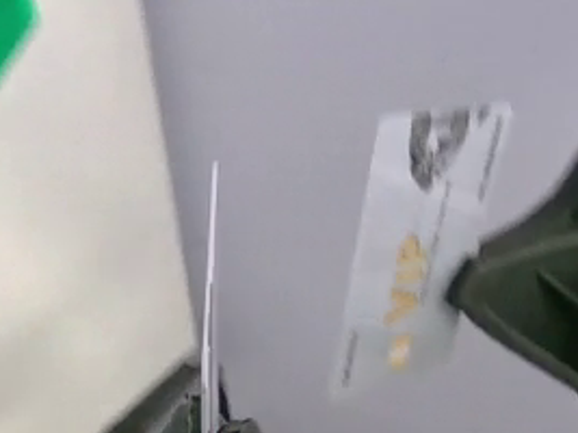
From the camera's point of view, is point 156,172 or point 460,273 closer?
point 460,273

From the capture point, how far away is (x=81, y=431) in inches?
19.77

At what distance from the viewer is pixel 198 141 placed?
2.638 feet

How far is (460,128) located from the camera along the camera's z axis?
0.231 m

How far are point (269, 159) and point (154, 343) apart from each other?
8.75 inches

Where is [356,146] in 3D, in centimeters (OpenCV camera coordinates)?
(6.0, -6.2, 78.6)

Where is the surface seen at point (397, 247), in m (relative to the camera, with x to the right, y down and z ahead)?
(0.029, 0.009, 0.232)

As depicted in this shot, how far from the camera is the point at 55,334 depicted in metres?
0.487

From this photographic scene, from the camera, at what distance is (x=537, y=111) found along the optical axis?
2.498 ft

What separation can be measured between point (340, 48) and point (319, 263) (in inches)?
7.61

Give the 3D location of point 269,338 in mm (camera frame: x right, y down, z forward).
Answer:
(-19, 119, 813)

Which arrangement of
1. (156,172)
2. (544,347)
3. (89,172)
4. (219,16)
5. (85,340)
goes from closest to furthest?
1. (544,347)
2. (85,340)
3. (89,172)
4. (156,172)
5. (219,16)

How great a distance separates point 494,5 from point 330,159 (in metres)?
0.191

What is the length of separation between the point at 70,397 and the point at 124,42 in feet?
1.026

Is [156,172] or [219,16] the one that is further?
[219,16]

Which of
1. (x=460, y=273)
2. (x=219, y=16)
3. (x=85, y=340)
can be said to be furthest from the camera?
(x=219, y=16)

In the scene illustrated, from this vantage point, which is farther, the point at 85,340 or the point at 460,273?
the point at 85,340

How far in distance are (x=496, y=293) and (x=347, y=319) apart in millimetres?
60

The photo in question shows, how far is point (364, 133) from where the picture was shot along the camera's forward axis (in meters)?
0.784

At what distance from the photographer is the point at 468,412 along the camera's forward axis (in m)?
0.793

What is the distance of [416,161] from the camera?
0.224 meters

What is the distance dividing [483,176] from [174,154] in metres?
0.587

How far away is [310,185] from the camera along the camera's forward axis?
79.5 centimetres
